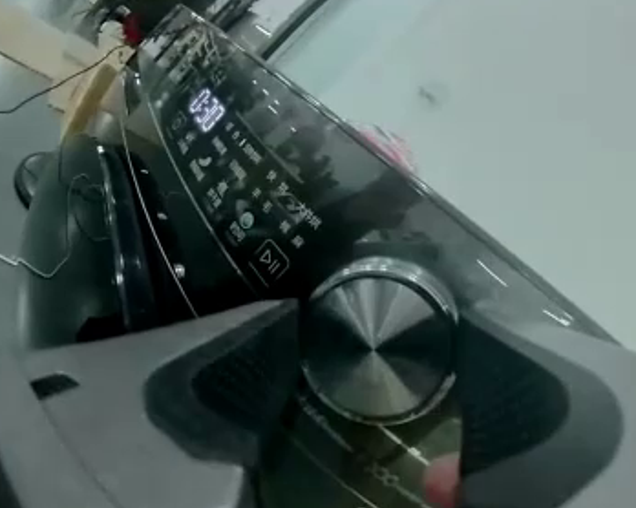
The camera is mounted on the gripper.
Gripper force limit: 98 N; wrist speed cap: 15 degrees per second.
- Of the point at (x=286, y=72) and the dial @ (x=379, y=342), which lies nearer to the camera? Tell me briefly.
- That's the dial @ (x=379, y=342).
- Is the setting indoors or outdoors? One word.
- Indoors
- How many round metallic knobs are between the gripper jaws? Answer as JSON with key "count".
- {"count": 1}
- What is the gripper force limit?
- 98 N
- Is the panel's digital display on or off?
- The digital display is lit up.
